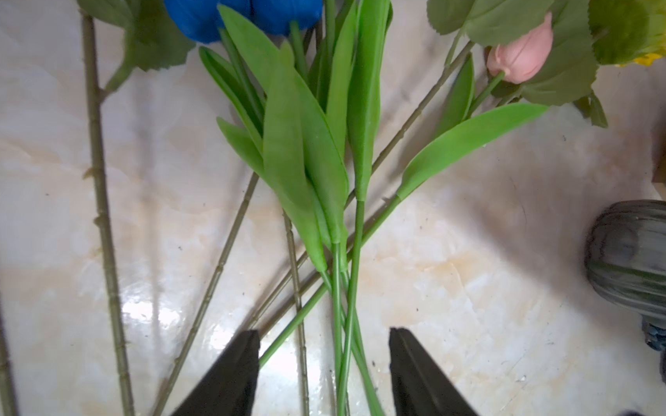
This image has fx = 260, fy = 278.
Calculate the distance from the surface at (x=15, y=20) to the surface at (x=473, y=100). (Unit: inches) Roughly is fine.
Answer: Roughly 11 inches
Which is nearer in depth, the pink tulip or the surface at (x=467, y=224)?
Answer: The pink tulip
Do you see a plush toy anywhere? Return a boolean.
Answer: False
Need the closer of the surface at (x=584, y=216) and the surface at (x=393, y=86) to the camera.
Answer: The surface at (x=393, y=86)
